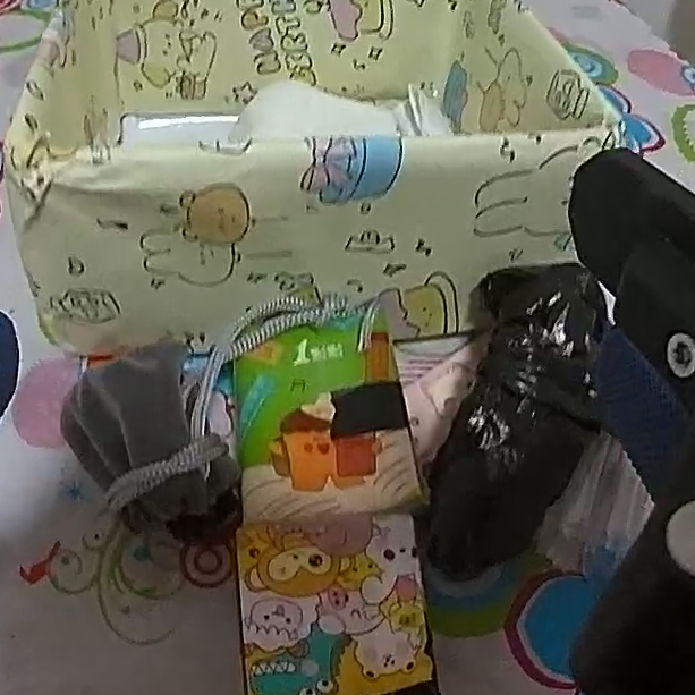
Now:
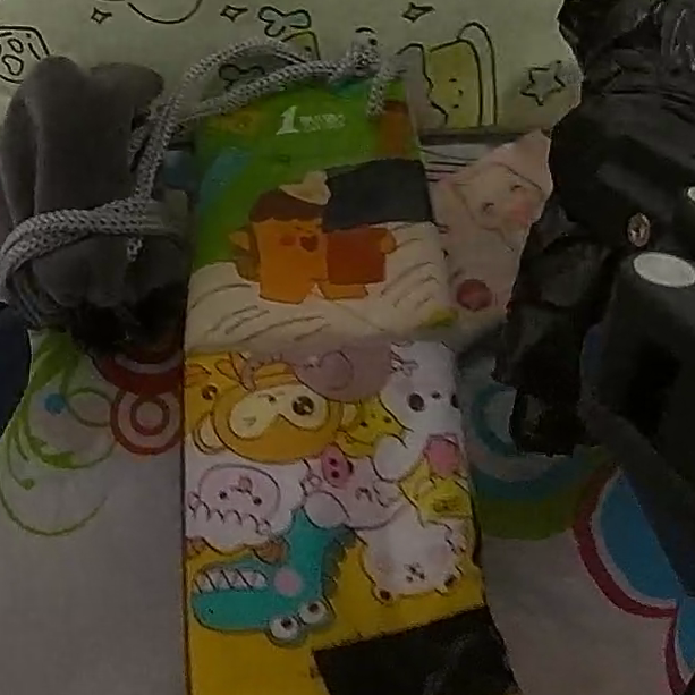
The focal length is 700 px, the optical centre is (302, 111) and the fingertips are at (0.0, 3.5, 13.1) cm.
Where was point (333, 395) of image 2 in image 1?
[335, 552]
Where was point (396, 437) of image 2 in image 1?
[376, 576]
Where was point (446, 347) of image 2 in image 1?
[410, 517]
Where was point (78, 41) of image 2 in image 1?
[141, 300]
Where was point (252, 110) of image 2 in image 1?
[274, 343]
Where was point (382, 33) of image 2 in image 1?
[367, 283]
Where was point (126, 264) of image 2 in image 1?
[204, 485]
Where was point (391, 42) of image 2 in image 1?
[374, 288]
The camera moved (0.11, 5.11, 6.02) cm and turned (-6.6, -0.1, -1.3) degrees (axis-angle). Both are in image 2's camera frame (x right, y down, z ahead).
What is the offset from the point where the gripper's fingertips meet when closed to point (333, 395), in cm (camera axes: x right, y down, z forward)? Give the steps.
Same point in image 1: (335, 552)
Lens distortion: too large to triangulate
Estimated depth ≈ 11.9 cm
Right of the camera ≈ 0.6 cm
Down from the camera ≈ 5.1 cm
Offset = (right, down, depth) - fingertips = (0.6, 5.1, 11.9) - (0.0, 3.5, 13.1) = (0.6, 1.6, -1.2) cm
If I closed now, would that point be between the fingertips? maybe
